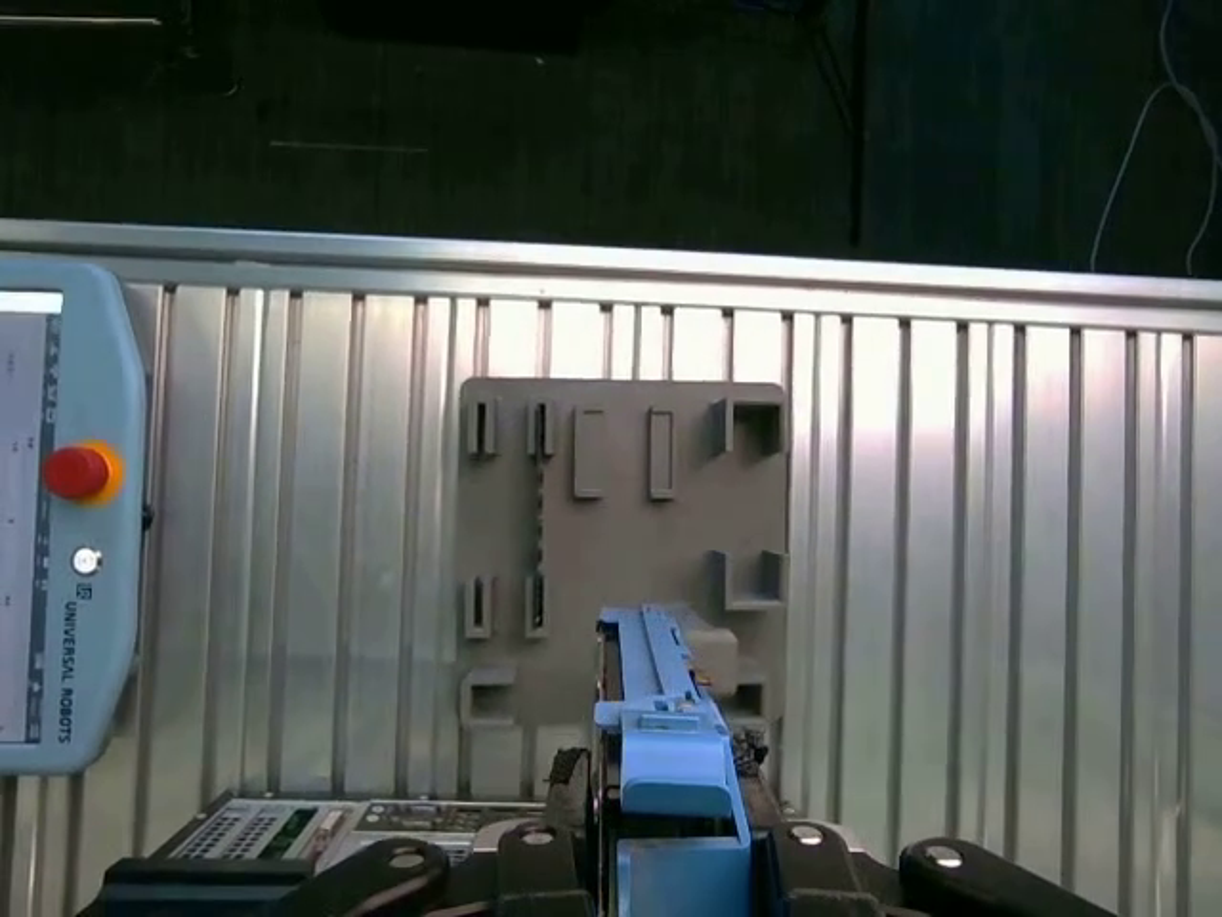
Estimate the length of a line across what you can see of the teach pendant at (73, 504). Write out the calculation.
True span ≈ 29.0 cm
Edge pixels: (73, 262), (73, 772)
Apparent span = 772 − 262 = 510 px
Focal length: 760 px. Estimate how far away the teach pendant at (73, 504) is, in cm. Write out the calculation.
Depth = focal length × true span ÷ apparent span = 760 × 29.0 ÷ 510 = 43.2 cm
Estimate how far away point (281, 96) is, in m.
1.278
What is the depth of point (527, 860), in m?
0.105
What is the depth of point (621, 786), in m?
0.131
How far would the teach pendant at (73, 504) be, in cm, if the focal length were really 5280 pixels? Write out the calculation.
Depth = focal length × true span ÷ apparent span = 5280 × 29.0 ÷ 510 = 300.2 cm
